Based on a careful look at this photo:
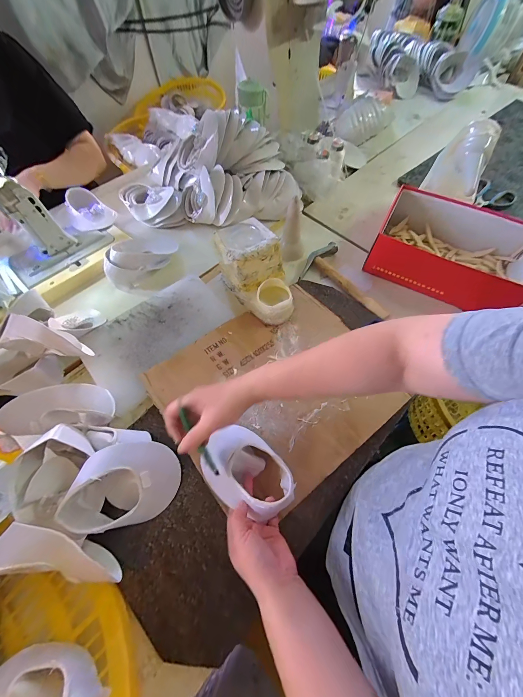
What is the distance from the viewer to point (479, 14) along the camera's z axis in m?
1.22

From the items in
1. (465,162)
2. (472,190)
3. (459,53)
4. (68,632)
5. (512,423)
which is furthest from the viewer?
(459,53)

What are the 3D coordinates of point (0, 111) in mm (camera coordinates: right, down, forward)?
(-705, -642, 735)

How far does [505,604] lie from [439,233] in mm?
784

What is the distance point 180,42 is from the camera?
1.86m

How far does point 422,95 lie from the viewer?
1.14m

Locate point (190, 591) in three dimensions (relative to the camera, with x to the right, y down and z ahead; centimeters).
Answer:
(-10.0, 34.2, 38.2)

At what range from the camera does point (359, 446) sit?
464 millimetres

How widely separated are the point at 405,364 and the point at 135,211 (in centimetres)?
77.8

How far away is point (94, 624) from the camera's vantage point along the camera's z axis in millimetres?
360

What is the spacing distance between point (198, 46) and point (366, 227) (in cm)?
228.6

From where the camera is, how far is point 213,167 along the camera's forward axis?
680 millimetres

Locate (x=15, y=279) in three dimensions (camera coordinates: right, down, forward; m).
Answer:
(-0.588, -0.165, 0.649)

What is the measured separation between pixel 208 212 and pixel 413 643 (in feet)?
2.62

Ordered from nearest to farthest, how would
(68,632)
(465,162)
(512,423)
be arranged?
(512,423) < (68,632) < (465,162)

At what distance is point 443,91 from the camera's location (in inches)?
45.30

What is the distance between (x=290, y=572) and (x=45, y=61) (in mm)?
2397

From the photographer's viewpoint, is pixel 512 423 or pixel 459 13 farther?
pixel 459 13

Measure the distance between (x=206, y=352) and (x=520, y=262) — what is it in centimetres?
77.4

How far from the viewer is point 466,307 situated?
614 millimetres

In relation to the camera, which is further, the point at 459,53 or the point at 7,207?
the point at 459,53

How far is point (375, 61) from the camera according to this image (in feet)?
3.87

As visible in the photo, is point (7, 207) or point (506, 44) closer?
point (7, 207)
